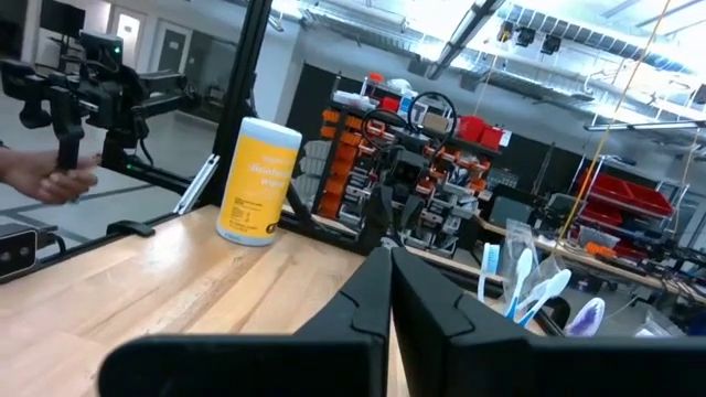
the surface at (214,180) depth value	0.758 metres.
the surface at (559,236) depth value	2.451 metres.
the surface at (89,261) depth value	0.435 metres.
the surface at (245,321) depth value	0.421 metres.
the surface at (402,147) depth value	0.635 metres.
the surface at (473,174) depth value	2.307 metres.
